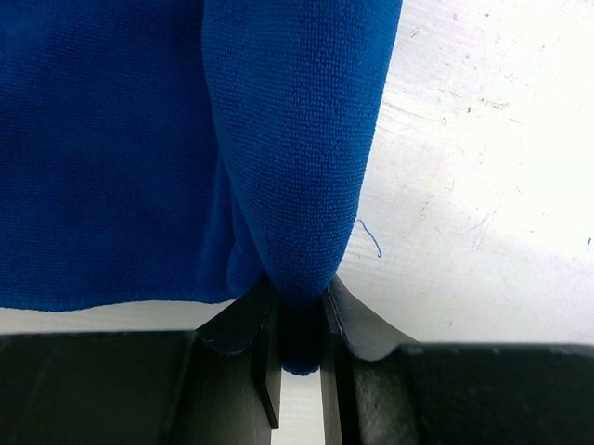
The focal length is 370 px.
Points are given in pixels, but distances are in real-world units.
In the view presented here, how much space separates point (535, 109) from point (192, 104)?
167 millimetres

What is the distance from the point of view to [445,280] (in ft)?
0.652

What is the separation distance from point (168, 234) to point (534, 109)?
0.617 feet

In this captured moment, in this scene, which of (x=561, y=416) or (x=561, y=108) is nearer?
(x=561, y=416)

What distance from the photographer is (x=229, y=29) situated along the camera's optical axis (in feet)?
0.328

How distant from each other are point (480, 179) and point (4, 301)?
0.223m

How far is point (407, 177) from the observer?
0.180 m

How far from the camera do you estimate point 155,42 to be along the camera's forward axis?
0.138 meters

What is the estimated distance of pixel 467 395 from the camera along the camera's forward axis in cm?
3.0

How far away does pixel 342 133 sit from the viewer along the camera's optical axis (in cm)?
9.3

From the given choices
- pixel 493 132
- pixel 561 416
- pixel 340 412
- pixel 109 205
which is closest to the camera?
pixel 561 416

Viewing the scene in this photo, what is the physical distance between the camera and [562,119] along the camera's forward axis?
0.615 ft

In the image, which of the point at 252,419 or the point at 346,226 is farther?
the point at 346,226

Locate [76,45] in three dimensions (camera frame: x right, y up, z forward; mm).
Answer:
(-84, 67, 133)

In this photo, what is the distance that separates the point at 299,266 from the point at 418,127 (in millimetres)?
108

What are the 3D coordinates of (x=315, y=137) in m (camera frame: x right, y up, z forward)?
(0.003, 0.023, 0.092)

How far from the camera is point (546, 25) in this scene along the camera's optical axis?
0.568ft
